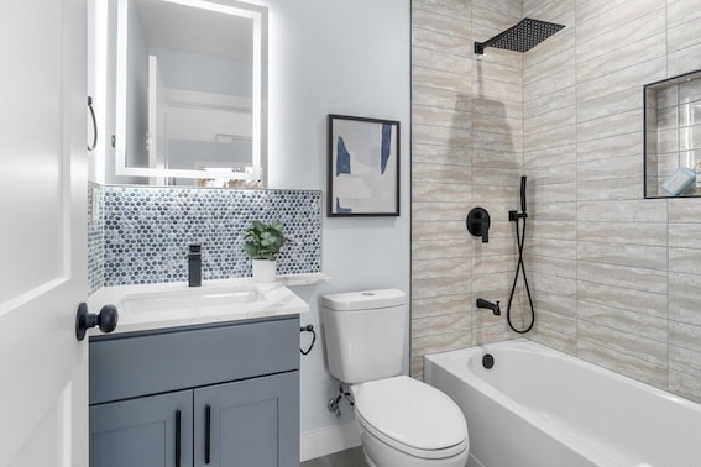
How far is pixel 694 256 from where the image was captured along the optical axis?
1.67 metres

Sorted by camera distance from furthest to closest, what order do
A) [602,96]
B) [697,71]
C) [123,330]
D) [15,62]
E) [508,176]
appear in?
[508,176] → [602,96] → [697,71] → [123,330] → [15,62]

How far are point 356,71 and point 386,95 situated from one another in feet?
0.68

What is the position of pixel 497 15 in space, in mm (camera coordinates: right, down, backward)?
(914, -1357, -2418)

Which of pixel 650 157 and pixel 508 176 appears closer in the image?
pixel 650 157

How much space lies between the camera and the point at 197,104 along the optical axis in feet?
5.74

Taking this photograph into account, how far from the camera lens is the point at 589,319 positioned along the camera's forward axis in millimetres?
2115

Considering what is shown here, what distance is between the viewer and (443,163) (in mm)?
2266

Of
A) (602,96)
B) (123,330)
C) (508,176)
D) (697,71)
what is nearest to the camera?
(123,330)

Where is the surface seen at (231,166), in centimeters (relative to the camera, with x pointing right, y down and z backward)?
(-55, -31, -181)

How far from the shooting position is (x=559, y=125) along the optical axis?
7.42 ft

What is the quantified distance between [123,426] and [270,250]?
85 centimetres

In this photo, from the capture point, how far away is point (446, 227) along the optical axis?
2.29 meters

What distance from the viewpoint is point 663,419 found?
171cm

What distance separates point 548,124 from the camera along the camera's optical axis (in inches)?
91.9

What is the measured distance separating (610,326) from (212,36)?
241 cm

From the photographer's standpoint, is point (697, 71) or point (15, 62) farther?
point (697, 71)

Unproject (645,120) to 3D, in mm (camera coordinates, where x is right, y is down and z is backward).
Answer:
(1392, -534, -1840)

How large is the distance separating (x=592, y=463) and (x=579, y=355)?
0.97m

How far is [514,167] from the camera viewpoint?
248 centimetres

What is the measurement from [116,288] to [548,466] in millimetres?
1822

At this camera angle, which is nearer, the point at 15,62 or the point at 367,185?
the point at 15,62

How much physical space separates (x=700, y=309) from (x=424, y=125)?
4.96 ft
